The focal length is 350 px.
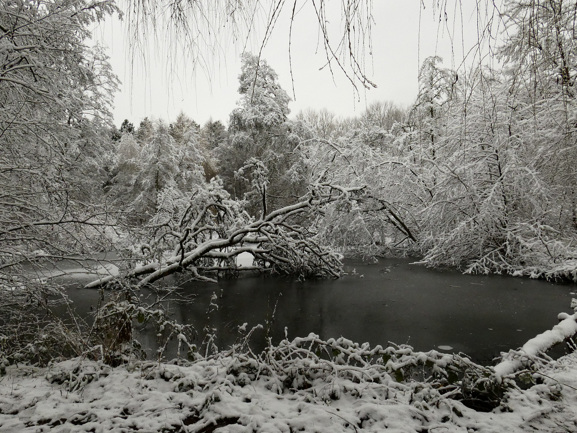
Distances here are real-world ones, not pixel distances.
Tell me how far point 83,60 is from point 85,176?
172 cm

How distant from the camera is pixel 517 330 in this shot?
5.34 m

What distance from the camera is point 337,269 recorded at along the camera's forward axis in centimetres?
983

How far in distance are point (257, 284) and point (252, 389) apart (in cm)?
606

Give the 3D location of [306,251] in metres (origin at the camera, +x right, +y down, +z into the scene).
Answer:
(0.48, 0.91, 9.29)

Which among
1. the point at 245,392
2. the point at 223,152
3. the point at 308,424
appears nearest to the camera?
the point at 308,424

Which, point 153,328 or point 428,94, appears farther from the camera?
point 428,94

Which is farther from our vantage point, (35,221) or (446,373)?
(35,221)

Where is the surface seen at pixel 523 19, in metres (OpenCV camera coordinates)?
(1.13, -0.95, 1.72)

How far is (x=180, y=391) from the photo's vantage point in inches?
120

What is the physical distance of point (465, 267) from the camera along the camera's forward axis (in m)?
10.6

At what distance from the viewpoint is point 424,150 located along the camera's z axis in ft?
39.7

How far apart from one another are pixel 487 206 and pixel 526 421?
27.3 ft

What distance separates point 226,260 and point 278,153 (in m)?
12.1

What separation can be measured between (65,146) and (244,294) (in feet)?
15.4

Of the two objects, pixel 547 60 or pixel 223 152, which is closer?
pixel 547 60

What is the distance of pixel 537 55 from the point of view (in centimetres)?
194

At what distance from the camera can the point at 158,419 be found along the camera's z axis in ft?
8.50

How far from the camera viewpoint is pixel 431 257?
10.3 m

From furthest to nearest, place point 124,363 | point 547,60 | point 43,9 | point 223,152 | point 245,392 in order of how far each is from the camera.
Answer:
point 223,152
point 43,9
point 124,363
point 245,392
point 547,60

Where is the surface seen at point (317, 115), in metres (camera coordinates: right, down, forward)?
(2.62, -9.26, 32.37)

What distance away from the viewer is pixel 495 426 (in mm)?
2503

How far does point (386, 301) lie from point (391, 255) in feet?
20.0
